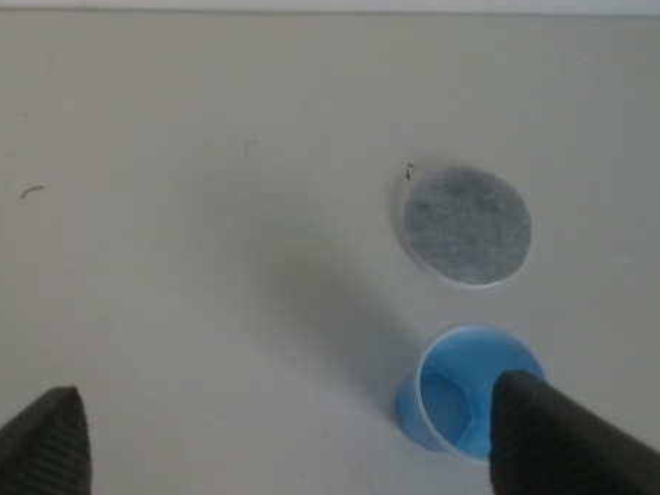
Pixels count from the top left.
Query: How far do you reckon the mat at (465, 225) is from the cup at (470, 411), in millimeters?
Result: About 129 mm.
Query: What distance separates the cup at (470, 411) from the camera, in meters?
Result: About 0.403 m.
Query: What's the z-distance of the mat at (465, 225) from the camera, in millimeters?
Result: About 458 mm.
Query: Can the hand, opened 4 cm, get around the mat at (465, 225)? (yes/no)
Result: No.
